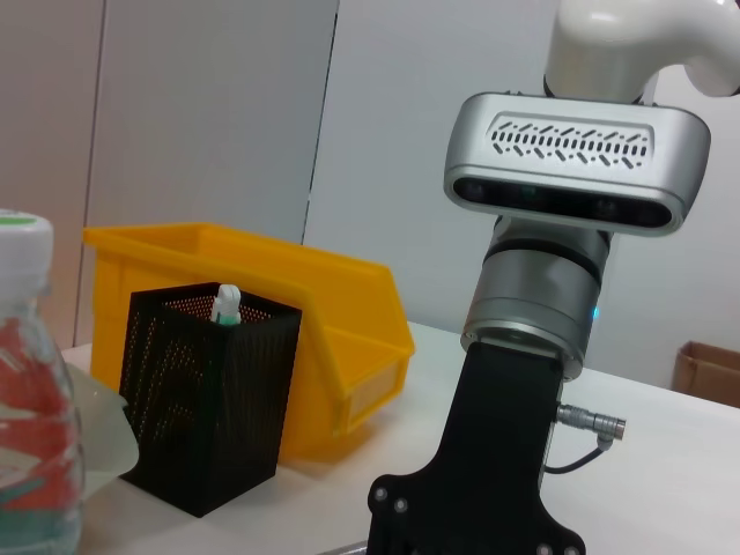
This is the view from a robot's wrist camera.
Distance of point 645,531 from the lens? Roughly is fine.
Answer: I'd estimate 18 inches.
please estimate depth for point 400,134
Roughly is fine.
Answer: 36 inches or so.
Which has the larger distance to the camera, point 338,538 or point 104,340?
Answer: The more distant is point 104,340.
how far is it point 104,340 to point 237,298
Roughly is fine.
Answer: About 8 inches, straight-line.
